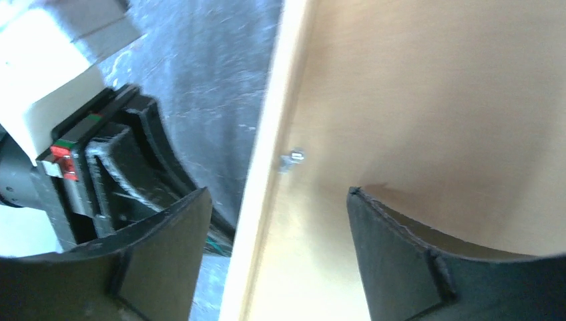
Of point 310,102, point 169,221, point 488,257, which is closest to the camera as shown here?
point 488,257

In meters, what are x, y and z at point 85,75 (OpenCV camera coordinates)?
(-0.098, -0.043, 0.143)

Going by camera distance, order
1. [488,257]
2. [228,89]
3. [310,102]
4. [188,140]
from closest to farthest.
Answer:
[488,257] → [310,102] → [228,89] → [188,140]

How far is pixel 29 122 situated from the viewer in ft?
0.397

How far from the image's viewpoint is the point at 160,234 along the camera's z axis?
0.286 ft

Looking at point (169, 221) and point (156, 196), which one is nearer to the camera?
point (169, 221)

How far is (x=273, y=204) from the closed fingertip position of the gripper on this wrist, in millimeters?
48

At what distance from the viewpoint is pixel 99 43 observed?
0.107 meters

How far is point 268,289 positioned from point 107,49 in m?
0.168

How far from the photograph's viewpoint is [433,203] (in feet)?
0.467

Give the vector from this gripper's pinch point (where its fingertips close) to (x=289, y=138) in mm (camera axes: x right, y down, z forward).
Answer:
(7, -32, 38)

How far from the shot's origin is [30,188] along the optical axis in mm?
153

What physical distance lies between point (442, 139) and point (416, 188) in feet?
0.091

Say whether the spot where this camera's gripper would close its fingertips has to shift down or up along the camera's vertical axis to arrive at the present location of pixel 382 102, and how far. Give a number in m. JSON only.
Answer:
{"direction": "up", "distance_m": 0.049}

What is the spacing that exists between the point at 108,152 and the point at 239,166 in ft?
0.354

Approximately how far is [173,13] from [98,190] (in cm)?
21.4

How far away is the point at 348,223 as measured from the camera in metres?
0.166

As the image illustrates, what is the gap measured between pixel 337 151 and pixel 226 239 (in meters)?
0.099

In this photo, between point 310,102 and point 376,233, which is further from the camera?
point 310,102

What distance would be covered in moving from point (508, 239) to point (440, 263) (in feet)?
0.301

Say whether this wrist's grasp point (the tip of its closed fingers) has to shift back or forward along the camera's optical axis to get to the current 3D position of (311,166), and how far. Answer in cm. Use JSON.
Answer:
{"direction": "forward", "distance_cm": 2.9}

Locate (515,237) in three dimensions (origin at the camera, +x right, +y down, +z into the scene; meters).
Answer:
(0.102, 0.033, 0.125)

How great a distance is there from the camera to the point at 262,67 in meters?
0.215

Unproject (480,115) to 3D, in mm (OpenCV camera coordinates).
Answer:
(92, -21, 132)

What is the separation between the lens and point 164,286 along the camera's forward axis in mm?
89

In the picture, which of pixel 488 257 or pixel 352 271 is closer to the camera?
pixel 488 257

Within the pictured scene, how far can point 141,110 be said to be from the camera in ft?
0.517
